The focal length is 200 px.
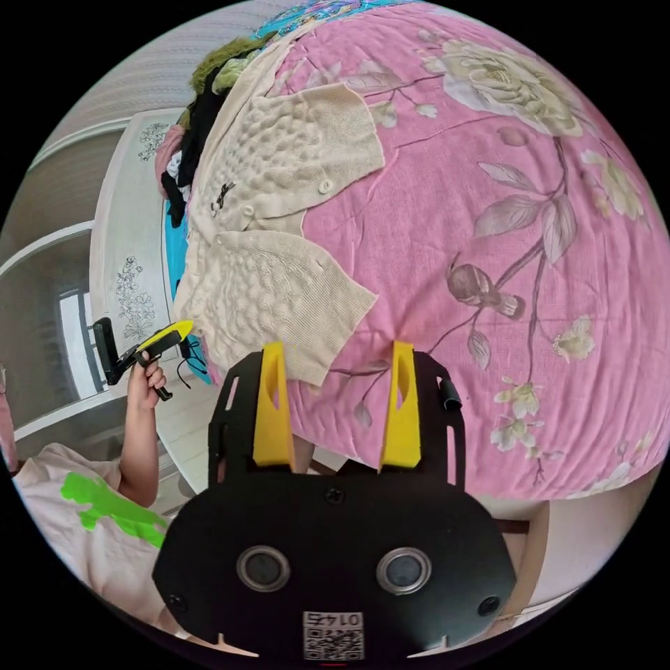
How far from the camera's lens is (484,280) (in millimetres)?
96

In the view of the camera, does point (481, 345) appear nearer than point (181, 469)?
Yes

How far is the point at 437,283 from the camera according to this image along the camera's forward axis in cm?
11.6

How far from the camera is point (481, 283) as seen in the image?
0.10m

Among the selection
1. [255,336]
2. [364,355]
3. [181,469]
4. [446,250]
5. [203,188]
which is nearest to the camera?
[446,250]

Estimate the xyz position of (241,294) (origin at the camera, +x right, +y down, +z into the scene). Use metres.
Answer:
(-0.123, -0.062, 0.240)

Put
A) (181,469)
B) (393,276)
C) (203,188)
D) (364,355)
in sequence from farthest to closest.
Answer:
1. (181,469)
2. (203,188)
3. (364,355)
4. (393,276)

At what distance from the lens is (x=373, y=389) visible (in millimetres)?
172

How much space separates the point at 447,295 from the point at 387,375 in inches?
3.14

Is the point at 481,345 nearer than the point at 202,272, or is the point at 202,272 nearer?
the point at 481,345

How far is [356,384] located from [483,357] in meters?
0.11

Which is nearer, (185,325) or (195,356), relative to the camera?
(185,325)

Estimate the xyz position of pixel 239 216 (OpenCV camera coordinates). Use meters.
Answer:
(-0.133, -0.176, 0.225)

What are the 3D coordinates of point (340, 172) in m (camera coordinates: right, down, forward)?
(0.007, -0.151, 0.137)

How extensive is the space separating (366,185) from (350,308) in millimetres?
105

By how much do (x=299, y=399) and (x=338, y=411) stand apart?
69mm

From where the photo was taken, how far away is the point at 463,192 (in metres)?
0.09

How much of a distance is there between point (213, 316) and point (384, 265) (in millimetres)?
293

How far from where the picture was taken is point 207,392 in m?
0.98

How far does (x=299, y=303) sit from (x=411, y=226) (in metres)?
0.12

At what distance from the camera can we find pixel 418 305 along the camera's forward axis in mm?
129

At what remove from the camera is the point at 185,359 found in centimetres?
73.4

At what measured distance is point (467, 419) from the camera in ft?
0.42
